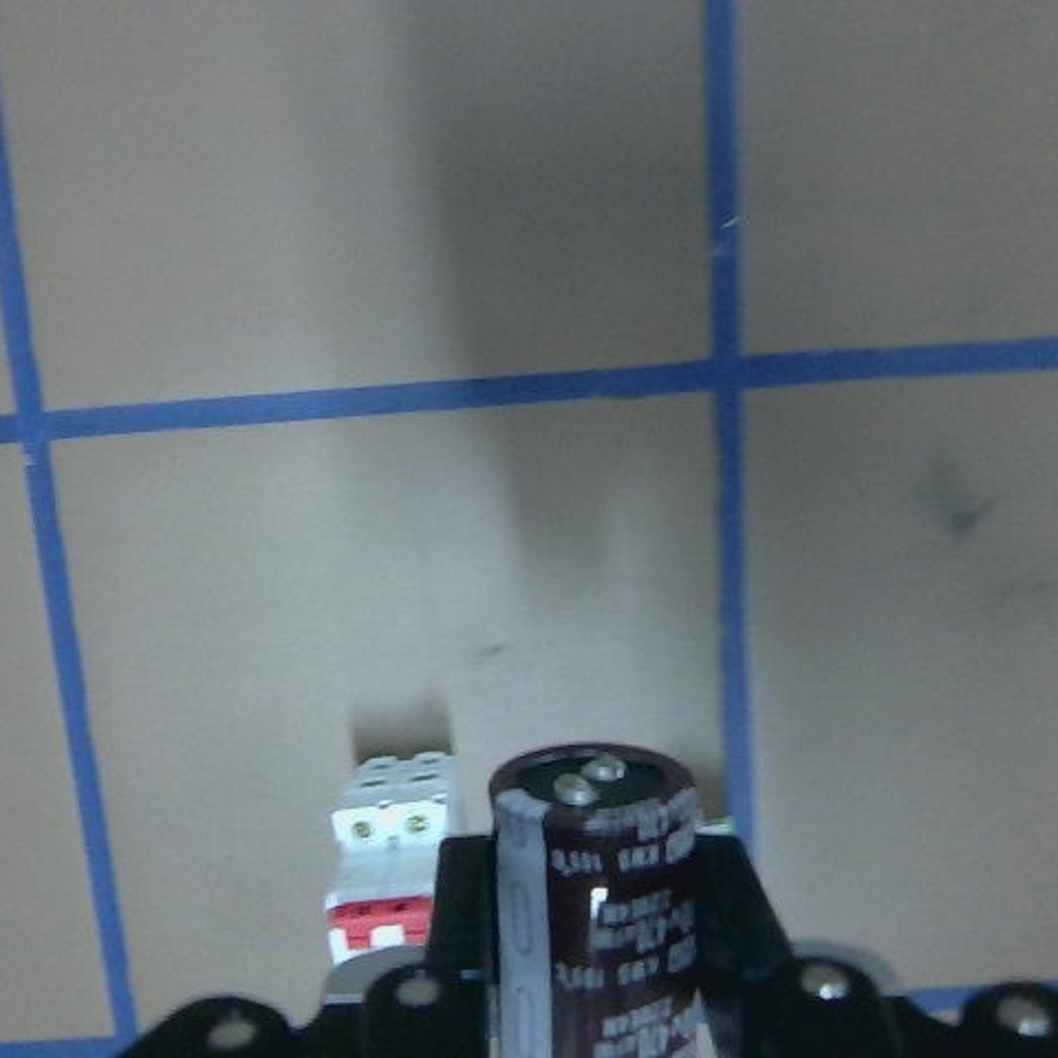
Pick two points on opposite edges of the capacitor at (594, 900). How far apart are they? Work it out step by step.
Actual size ≈ 2.7 cm
Edge pixels: (498, 901), (694, 899)
Size in the image = √((694 - 498)² + (901 - 899)²) = 196 px
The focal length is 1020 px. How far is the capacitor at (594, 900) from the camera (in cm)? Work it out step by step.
Depth = focal length × actual size / size in the image = 1020 × 2.7 / 196 = 14.1 cm
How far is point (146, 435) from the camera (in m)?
0.35
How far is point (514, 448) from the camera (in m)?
0.35
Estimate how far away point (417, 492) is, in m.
0.35
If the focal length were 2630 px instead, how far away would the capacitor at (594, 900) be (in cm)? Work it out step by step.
Depth = focal length × actual size / size in the image = 2630 × 2.7 / 196 = 36.2 cm
